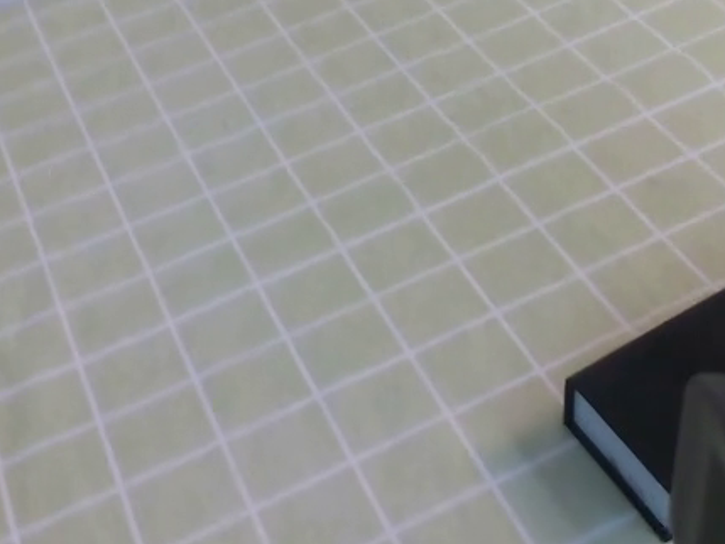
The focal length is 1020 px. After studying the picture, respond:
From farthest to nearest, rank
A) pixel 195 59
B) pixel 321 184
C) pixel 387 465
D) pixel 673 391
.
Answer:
1. pixel 195 59
2. pixel 321 184
3. pixel 387 465
4. pixel 673 391

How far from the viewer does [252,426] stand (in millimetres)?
478

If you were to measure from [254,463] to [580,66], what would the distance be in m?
0.317

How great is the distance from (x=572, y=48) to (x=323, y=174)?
0.179 m

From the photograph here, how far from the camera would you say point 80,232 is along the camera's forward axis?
1.905ft

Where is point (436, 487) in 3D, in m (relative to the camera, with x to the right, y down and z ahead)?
(0.032, 0.093, 0.445)

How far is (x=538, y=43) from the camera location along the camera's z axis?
25.05 inches

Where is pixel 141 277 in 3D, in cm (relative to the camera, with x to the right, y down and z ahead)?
(-11.9, 0.3, 55.0)

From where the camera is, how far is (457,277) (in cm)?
52.0

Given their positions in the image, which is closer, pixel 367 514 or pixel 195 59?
pixel 367 514

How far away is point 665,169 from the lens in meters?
0.549

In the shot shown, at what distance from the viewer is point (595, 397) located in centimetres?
41.9

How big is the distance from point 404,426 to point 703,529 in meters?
0.391

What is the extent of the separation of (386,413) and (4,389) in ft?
0.634

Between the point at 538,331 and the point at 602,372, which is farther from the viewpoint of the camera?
the point at 538,331

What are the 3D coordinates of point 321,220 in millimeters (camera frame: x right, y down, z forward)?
(-22, -28, 560)

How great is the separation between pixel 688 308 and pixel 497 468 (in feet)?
0.357

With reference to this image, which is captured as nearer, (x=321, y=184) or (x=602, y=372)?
(x=602, y=372)

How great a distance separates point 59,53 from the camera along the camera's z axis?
0.700 metres

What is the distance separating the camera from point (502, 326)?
19.53 inches

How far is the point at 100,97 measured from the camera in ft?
2.170

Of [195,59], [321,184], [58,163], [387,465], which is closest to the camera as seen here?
[387,465]

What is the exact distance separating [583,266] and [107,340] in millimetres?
245
